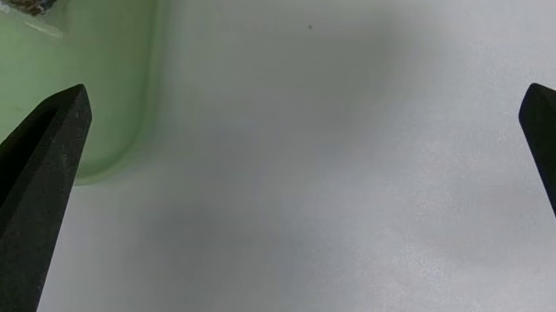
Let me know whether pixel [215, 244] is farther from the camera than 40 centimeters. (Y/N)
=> N
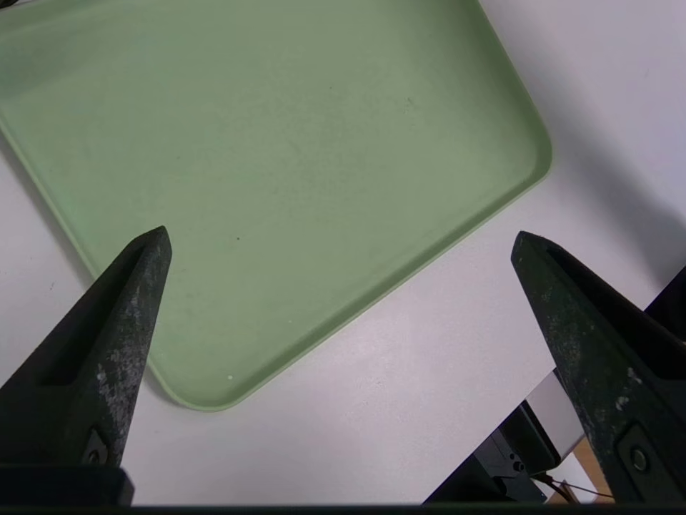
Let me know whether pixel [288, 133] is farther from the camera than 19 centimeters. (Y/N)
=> Y
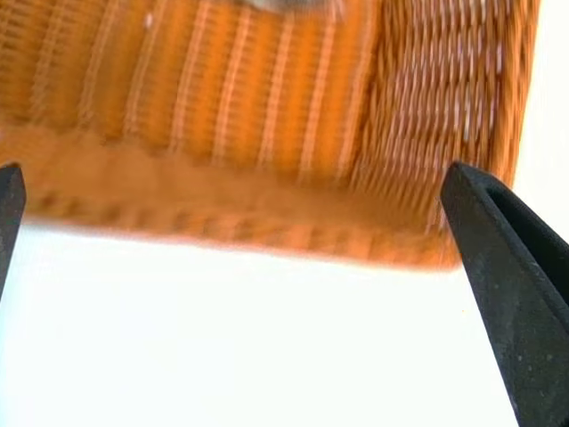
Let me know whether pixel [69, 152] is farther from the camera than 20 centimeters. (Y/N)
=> Y
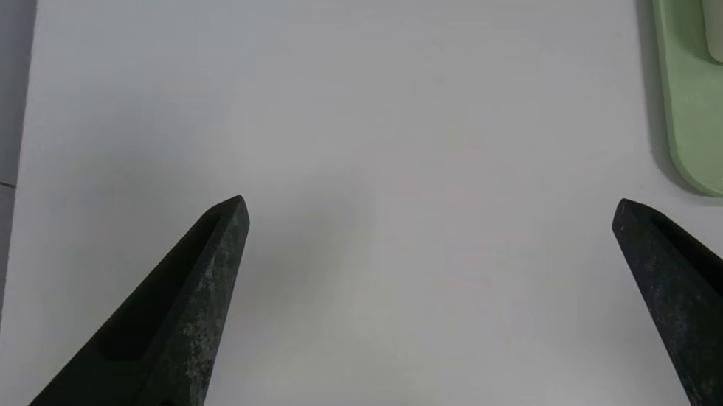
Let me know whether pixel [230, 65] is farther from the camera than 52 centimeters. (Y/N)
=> N
